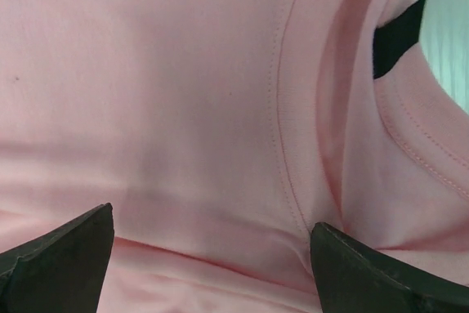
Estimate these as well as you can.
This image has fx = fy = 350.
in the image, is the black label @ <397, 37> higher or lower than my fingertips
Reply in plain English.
In the image, the black label @ <397, 37> appears higher than the fingertips.
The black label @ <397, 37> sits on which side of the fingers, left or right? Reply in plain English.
The side of the gripper that the black label @ <397, 37> is on is the right.
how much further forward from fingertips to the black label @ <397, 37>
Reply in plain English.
The remaining forward travel before the fingers are even with the black label @ <397, 37> is 33 mm.
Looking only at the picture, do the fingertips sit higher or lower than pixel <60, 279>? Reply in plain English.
The fingertips are higher in the picture.
